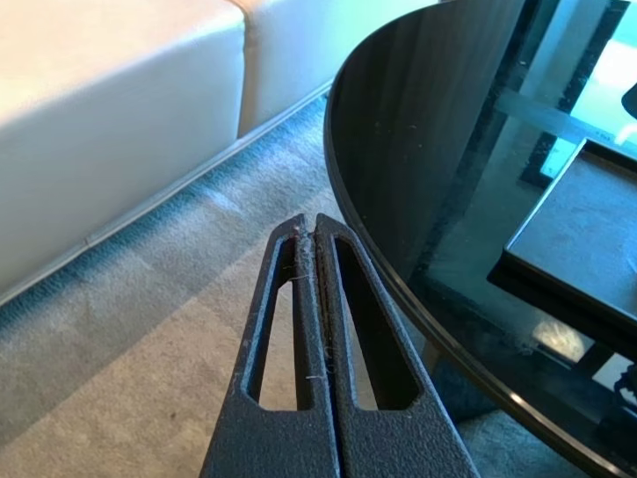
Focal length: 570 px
nearer item, the spot at pixel (5, 434) vs the spot at pixel (215, 286) ... The spot at pixel (5, 434)
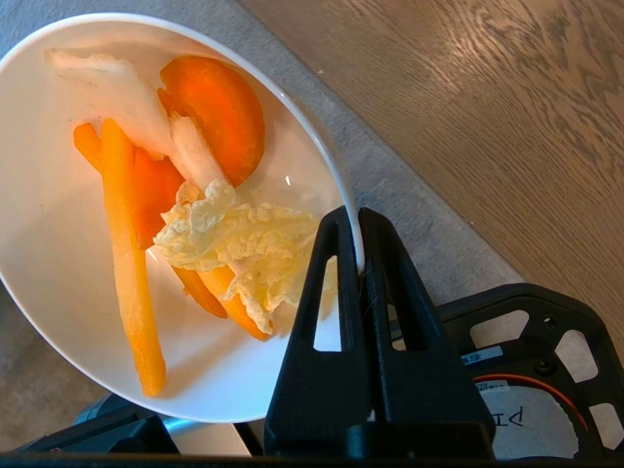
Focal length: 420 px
nearer item, the spot at pixel (16, 327) vs the spot at pixel (496, 123) ... The spot at pixel (496, 123)
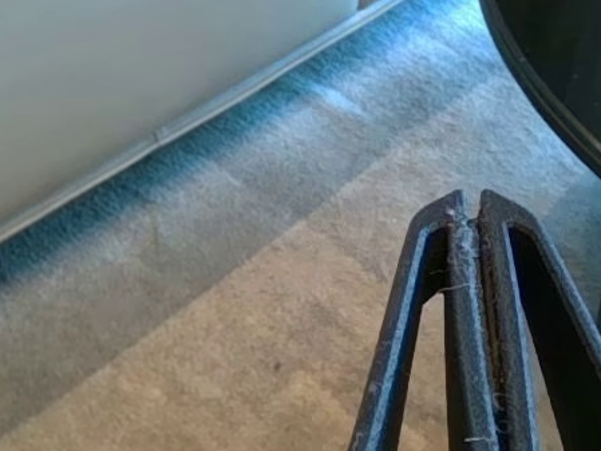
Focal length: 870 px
nearer item, the spot at pixel (181, 20) vs the spot at pixel (149, 205) ... The spot at pixel (181, 20)
